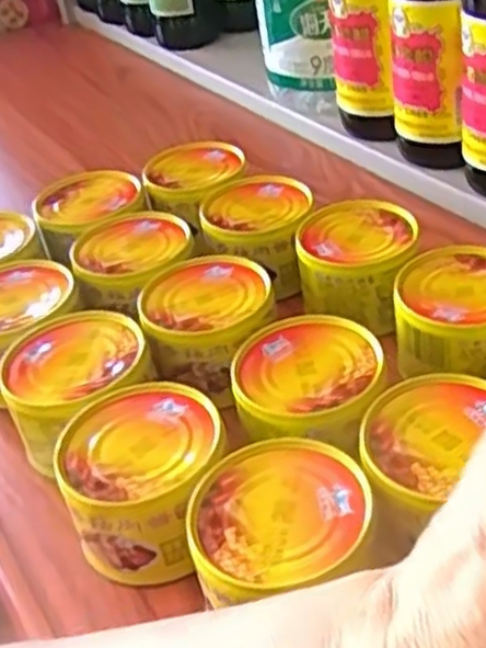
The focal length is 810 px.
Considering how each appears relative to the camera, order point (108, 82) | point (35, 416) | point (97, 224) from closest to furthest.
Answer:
point (35, 416) → point (97, 224) → point (108, 82)

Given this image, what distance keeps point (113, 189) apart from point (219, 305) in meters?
0.17

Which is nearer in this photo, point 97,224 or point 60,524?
point 60,524

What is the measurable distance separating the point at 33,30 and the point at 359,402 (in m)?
1.06

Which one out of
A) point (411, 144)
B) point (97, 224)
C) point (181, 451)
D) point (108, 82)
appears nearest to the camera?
point (181, 451)

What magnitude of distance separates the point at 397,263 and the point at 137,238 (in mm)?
165

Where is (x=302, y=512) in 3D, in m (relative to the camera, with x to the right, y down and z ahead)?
(0.023, 0.071, 0.311)

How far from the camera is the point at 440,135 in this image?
552 millimetres

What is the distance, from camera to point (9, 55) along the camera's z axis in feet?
3.85

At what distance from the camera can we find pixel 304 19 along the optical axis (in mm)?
644

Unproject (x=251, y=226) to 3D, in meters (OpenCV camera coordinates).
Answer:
(0.005, -0.060, 0.495)

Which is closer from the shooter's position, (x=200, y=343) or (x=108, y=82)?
(x=200, y=343)

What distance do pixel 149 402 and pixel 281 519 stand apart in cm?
9.3

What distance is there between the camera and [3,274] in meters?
0.49

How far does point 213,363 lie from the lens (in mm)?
416

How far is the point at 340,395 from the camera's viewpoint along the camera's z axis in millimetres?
357

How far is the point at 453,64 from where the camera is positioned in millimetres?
517

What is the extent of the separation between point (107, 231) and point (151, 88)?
431 millimetres

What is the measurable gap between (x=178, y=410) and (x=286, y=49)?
16.19 inches

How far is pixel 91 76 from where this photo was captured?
3.129 feet

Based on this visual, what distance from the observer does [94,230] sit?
0.52m

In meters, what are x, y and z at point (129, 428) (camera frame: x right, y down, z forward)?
(-0.048, 0.045, 0.364)

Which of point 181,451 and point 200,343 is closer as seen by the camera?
point 181,451
